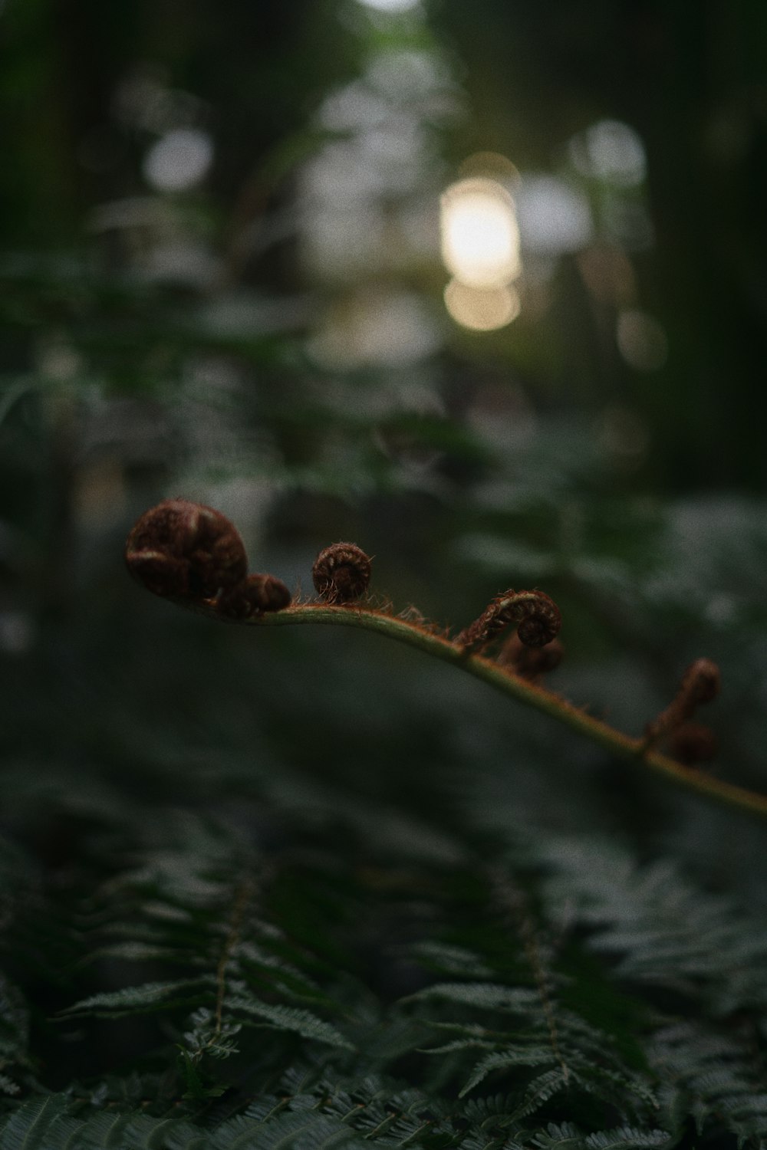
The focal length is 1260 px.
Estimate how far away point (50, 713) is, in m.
1.141
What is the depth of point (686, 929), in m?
0.837
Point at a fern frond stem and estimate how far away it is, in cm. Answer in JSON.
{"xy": [229, 949], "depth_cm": 76.9}
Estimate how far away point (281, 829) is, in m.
1.124
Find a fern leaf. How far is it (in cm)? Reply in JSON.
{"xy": [137, 998], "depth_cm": 71.1}
